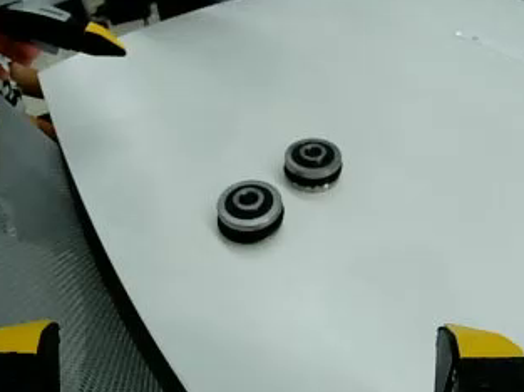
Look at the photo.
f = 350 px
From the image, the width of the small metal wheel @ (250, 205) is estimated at 0.041 m.
